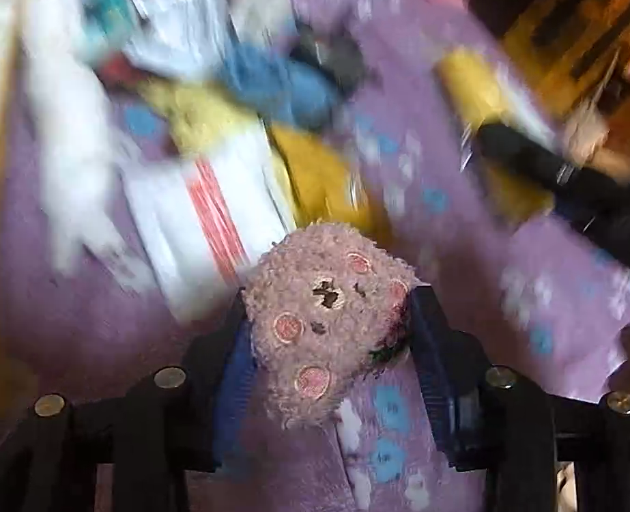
### Ranking the spot at (548, 179) and the spot at (545, 244) by distance from the camera, which comes out farther? Reply in plain English.
It's the spot at (545, 244).

### What distance is the spot at (583, 18) from the camera at, in meters? Reply in plain English.
Its depth is about 1.55 metres.

### The spot at (433, 240) is less than 0.12 metres from camera, true? (Y/N)
N

### The spot at (22, 65) further away than the spot at (405, 293)? (Y/N)
Y

